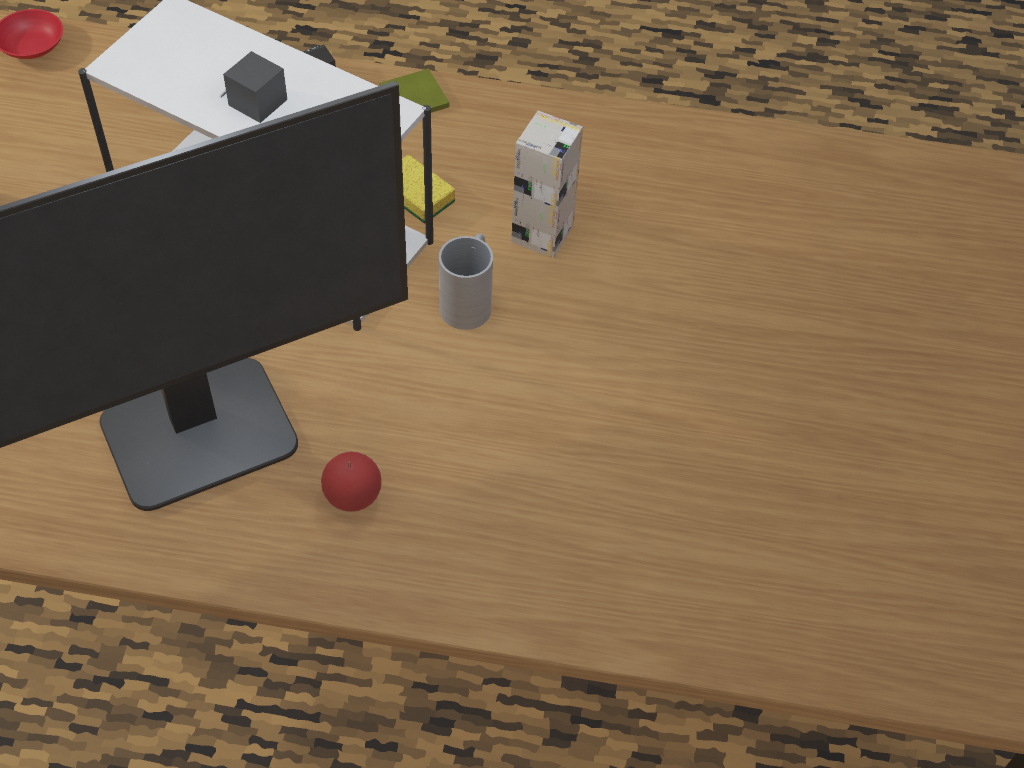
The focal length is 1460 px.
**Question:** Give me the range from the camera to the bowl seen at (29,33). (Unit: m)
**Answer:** 2.29 metres

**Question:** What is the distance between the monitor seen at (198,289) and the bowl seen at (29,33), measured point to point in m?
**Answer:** 0.87 metres

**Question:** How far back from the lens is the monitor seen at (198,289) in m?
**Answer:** 1.65 metres

